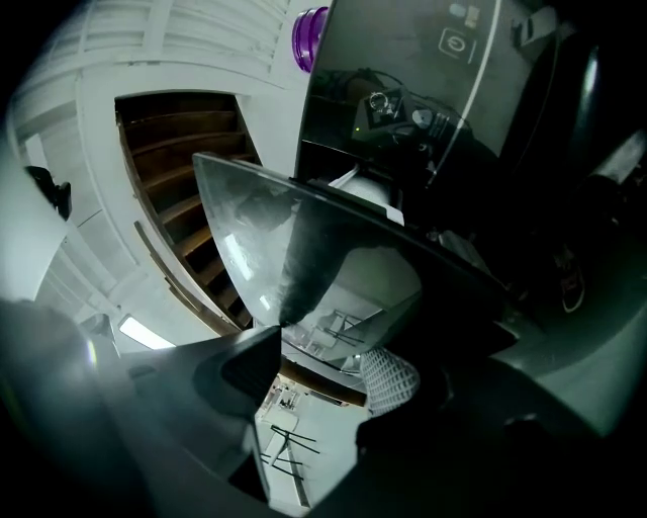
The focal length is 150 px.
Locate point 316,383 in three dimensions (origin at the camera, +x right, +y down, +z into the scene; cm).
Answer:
(-4.4, 123.5, 121.7)

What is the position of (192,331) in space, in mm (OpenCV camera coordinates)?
(-2009, 1182, 1818)

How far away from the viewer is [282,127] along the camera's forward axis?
126.9 cm

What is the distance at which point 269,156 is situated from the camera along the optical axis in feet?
4.820

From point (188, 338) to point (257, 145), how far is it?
3.022 metres

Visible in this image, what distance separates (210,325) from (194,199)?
3.919 feet

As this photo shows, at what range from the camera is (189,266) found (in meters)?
0.914

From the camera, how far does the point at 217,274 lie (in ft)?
3.716

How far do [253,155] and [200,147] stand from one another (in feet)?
2.006

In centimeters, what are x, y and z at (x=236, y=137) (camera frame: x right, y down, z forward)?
(-90.5, -125.7, 125.4)

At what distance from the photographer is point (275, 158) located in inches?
57.91

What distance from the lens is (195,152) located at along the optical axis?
951 mm

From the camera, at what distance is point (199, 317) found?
127.4cm

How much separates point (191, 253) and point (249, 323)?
84.7 cm

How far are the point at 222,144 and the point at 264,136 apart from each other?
0.447 m

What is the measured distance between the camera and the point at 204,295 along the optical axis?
107.1 cm

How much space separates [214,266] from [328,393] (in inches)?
61.95

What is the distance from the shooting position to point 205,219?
44.65 inches
